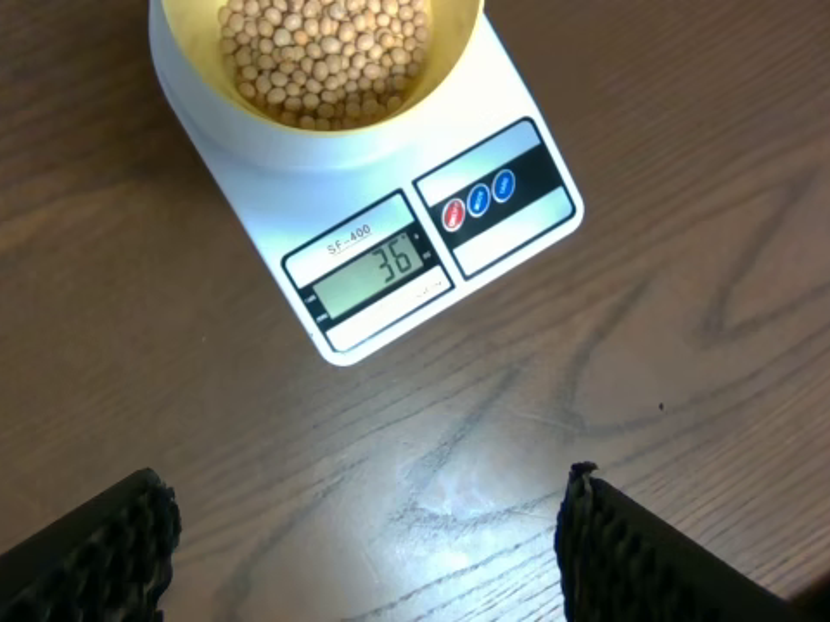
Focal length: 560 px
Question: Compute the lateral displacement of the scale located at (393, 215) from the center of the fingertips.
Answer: Right: 0.4in.

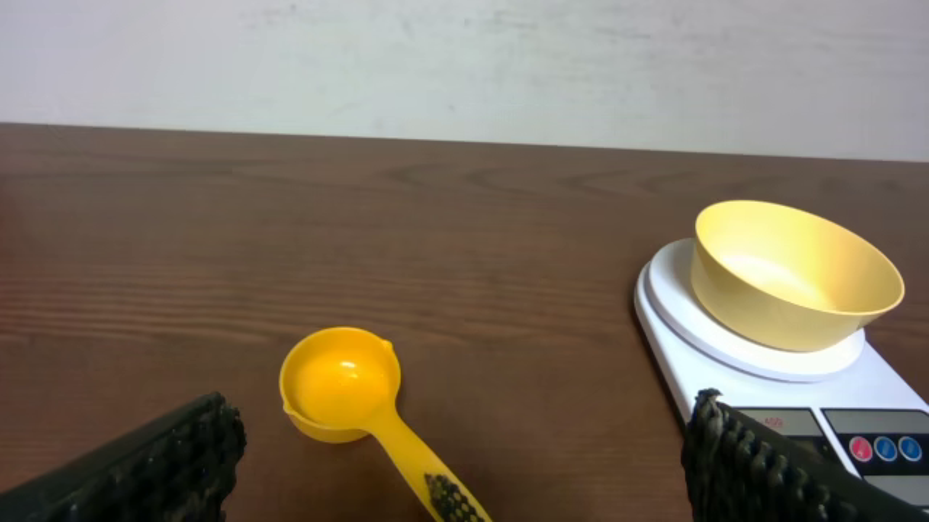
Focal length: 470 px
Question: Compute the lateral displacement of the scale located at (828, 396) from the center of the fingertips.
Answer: Right: 8.6in.

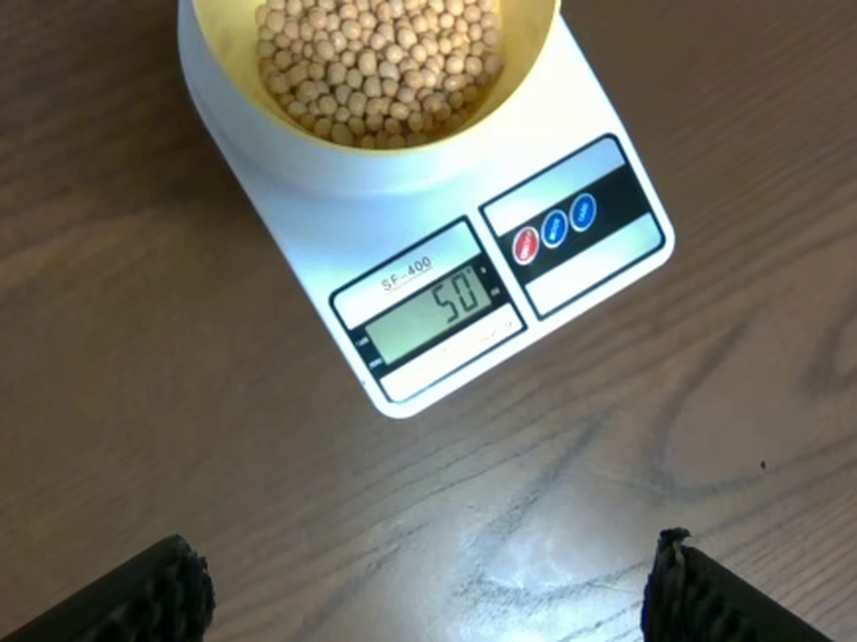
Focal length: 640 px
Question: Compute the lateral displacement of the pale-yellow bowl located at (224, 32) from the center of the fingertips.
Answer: Left: 2.7in.

